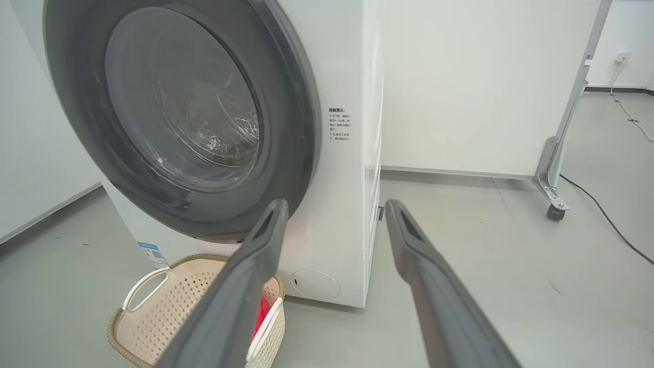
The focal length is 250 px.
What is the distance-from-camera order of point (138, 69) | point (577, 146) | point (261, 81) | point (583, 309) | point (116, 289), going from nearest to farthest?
1. point (261, 81)
2. point (138, 69)
3. point (583, 309)
4. point (116, 289)
5. point (577, 146)

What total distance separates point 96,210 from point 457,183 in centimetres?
160.5

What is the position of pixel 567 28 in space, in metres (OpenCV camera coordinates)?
(0.720, -0.524, 0.695)

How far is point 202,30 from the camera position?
0.332 m

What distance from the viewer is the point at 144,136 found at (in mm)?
485

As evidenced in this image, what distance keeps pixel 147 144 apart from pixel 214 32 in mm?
293

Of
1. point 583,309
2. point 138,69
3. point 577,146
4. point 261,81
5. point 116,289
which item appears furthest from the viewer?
point 577,146

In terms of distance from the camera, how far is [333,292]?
22.27 inches

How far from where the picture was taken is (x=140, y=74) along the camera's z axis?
1.411 ft

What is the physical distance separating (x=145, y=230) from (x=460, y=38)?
1069mm

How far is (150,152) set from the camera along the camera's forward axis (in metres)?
0.493

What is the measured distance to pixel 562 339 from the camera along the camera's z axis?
0.495m

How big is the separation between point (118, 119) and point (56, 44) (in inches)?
5.38

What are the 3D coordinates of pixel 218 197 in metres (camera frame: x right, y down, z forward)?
(-0.202, -0.013, 0.465)

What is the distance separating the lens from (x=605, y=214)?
0.811m

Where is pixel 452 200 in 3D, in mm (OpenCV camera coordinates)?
(484, -12, 960)

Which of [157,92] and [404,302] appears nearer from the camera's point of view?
[157,92]

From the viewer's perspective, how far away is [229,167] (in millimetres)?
483

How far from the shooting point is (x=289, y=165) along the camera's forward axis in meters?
0.371

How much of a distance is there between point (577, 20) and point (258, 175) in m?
1.024

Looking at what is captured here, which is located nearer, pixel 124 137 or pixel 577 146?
pixel 124 137

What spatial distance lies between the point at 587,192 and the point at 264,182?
124.9 centimetres
